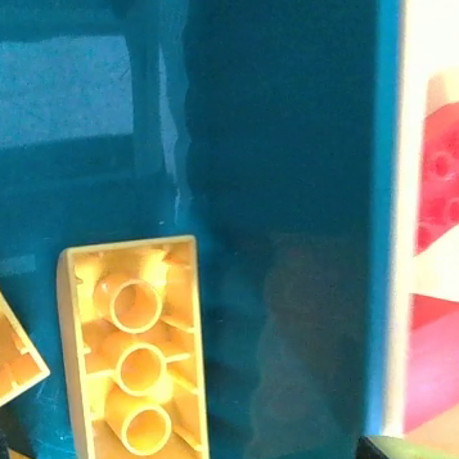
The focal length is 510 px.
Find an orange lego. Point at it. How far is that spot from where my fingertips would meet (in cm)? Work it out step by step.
Where the fingertips would meet: at (182, 458), depth ≈ 9.4 cm
Orange lego: at (127, 295), depth ≈ 12.4 cm
Forward = object depth − fingertip depth = 12.4 − 9.4 = 3.0 cm
Right of the fingertips ≈ -1.3 cm
Down from the fingertips ≈ -2.9 cm
Distance = √(forward² + right² + down²) = √(3.0² + (-1.3)² + (-2.9)²) = 4.4 cm
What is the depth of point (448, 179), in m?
0.16
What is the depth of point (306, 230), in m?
0.11
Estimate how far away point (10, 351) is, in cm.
11.5
